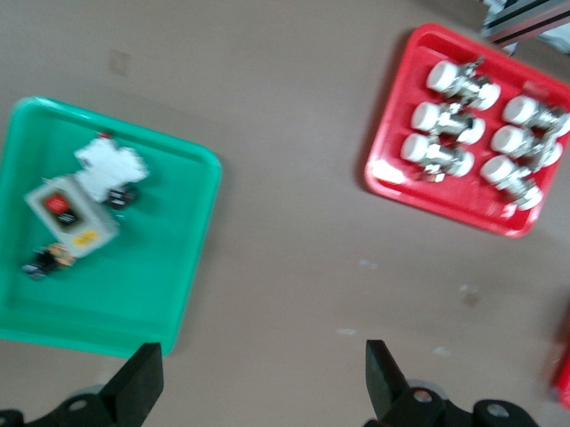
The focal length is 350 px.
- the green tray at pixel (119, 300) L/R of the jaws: Left
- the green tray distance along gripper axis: 345 millimeters
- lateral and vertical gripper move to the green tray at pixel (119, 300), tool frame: Left by 243 millimeters, down by 93 millimeters
